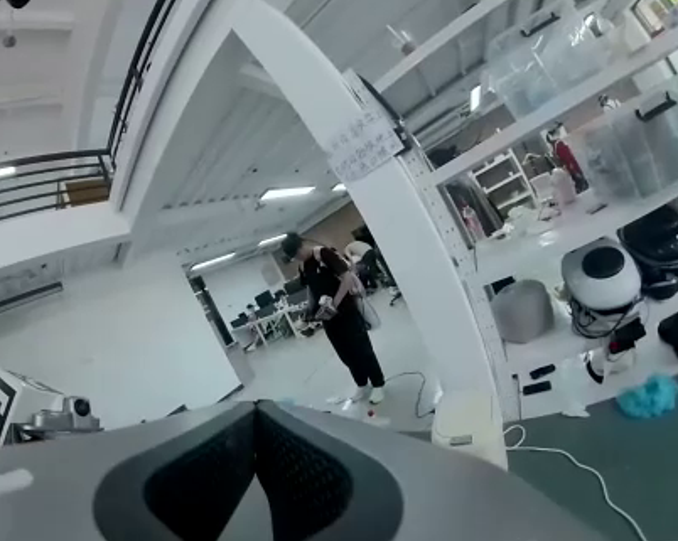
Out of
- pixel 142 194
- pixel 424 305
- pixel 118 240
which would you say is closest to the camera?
pixel 424 305

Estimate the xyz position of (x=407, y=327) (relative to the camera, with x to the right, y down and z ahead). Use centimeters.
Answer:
(98.8, 80.1, 369.4)

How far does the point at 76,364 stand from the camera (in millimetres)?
2146

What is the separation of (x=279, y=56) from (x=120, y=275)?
12.772 ft

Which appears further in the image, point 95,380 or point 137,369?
point 137,369

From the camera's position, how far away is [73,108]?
7.243ft

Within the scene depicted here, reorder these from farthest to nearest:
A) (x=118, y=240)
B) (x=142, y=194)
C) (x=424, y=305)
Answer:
(x=118, y=240) > (x=142, y=194) > (x=424, y=305)

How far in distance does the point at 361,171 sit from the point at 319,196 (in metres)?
4.63

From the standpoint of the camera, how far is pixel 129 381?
104.77 inches

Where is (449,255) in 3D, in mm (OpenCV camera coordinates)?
(424, -58, 998)

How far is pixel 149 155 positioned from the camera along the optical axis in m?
1.66

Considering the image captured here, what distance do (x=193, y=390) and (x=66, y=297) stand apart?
2502 millimetres

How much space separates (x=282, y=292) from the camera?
547.6cm

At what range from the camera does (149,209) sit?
7.065 ft

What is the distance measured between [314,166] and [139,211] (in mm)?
2979

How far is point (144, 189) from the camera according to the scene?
1.85 metres

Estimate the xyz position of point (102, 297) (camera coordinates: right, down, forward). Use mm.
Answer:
(-3454, 389, 2692)

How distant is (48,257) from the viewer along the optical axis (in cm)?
157.1

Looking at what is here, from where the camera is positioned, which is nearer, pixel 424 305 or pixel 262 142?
pixel 424 305

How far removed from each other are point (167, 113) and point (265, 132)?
132.6cm

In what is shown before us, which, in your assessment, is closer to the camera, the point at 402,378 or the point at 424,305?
the point at 424,305

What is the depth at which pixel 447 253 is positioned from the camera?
994 mm

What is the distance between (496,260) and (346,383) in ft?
7.91
